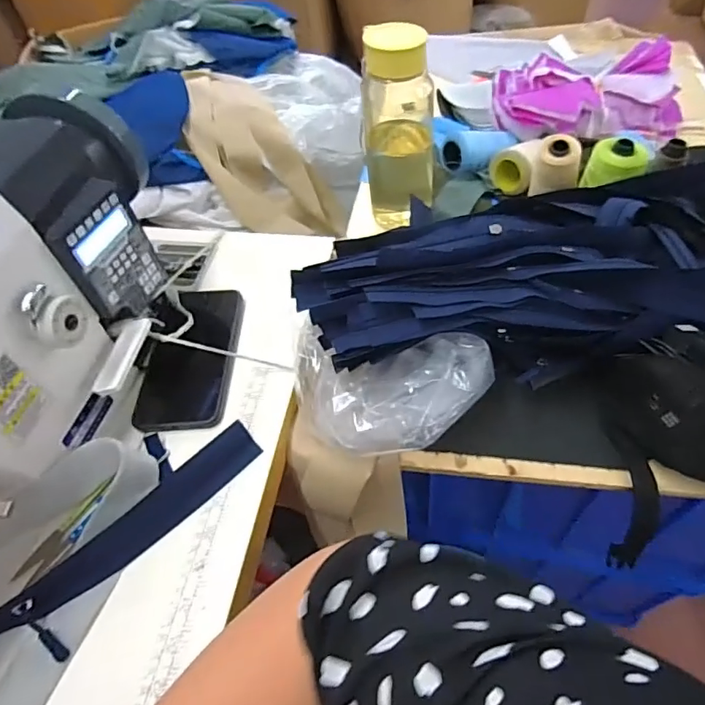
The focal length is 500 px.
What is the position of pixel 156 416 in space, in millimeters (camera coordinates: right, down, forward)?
(-204, 66, 565)

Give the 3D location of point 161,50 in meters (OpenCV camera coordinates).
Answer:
(-0.360, -0.587, 0.989)

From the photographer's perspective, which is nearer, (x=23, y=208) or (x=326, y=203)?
(x=23, y=208)

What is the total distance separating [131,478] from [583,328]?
420mm

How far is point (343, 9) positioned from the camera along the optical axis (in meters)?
2.166

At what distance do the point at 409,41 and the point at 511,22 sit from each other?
82.82 inches

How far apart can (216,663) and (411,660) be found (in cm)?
14.2

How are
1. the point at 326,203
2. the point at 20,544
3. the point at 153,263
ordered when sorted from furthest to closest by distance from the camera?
the point at 326,203 > the point at 153,263 > the point at 20,544

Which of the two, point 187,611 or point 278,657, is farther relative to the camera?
point 187,611

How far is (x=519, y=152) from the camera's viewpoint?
1.978 feet

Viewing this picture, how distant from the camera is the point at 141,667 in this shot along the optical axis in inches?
14.62

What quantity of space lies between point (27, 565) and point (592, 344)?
0.519 meters

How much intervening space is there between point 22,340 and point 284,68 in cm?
92.3

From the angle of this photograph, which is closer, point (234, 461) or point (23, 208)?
point (23, 208)

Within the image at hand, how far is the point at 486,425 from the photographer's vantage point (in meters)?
0.503

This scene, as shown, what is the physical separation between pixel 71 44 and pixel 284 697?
1.492 m

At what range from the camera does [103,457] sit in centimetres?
46.3

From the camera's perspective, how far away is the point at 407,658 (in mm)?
213

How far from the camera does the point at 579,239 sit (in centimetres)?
49.3

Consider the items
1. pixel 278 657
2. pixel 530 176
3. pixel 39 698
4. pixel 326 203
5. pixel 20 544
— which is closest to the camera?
pixel 278 657

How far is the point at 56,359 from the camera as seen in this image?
16.53 inches

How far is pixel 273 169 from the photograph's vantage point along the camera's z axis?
0.939 m

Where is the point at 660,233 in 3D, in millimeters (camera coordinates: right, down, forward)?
(355, -137, 524)
